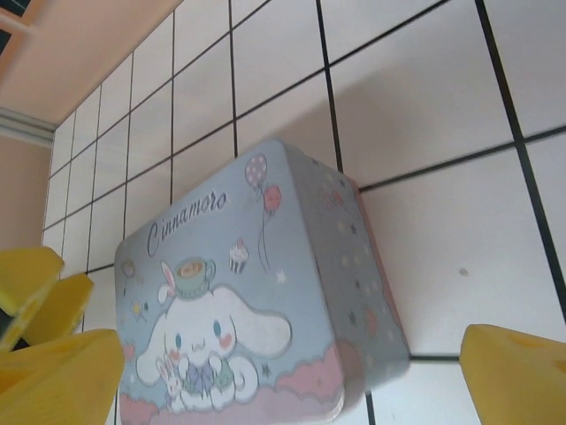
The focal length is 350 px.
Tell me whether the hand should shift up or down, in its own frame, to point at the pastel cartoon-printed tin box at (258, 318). To aim directly at the pastel cartoon-printed tin box at (258, 318), the end effector must shift, in its own frame, down.
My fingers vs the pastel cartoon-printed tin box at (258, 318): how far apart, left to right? Roughly 13 millimeters left for the pastel cartoon-printed tin box.
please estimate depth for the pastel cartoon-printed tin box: The camera is 161 millimeters from the pastel cartoon-printed tin box.
